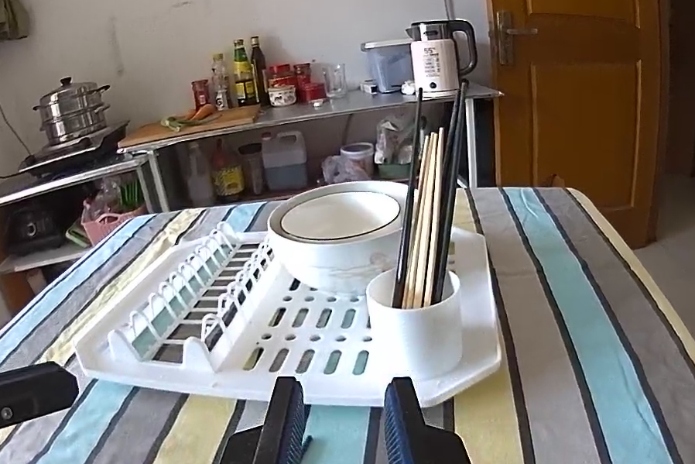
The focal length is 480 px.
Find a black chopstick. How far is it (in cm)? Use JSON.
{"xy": [409, 205], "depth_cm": 36.8}
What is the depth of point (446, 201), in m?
0.355
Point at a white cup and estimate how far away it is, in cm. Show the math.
Position in the image: (413, 341)
Edges: (371, 327), (461, 322)
Apparent size = sqrt((461 - 371)^2 + (327 - 322)^2) = 90 px
Real size: about 6.4 cm
Distance = focal length * real size / apparent size = 480 * 6.4 / 90 = 34.1 cm
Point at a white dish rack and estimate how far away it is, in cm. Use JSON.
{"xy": [246, 303], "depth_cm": 45.2}
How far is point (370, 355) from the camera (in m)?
0.376
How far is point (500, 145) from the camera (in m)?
1.553
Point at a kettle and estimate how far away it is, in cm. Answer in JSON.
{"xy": [435, 58], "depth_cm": 131.5}
